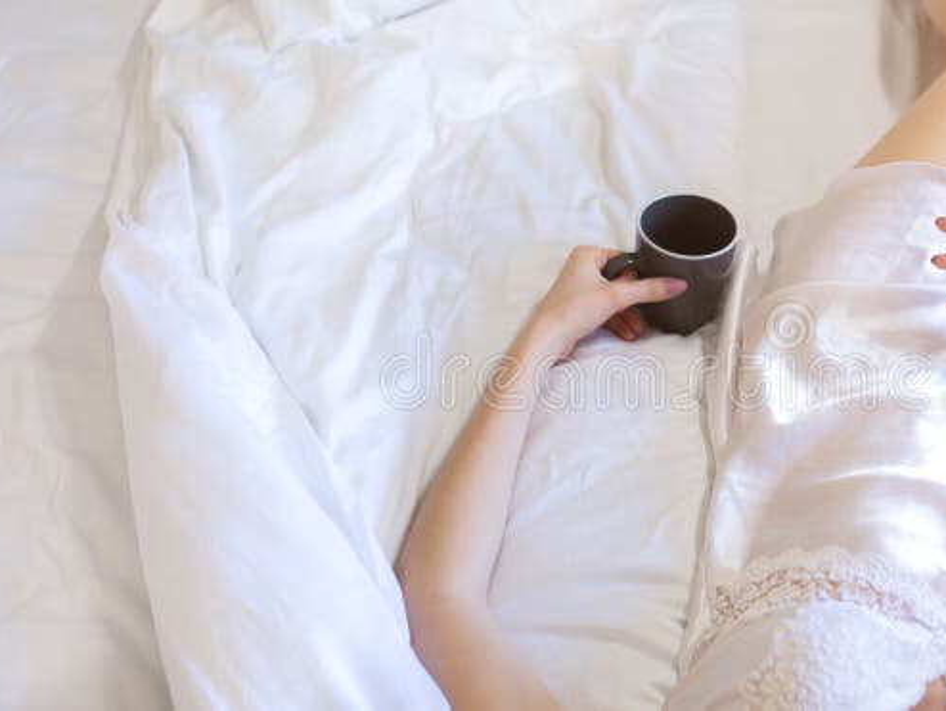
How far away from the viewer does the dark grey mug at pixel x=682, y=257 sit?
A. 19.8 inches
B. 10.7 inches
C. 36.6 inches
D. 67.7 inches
D
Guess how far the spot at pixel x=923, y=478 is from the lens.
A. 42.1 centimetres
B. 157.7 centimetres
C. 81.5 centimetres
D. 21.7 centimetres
B
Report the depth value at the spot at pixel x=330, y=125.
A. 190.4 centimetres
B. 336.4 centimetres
A
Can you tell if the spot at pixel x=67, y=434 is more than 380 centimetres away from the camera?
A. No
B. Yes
A
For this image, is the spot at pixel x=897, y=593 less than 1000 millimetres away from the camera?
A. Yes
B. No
B
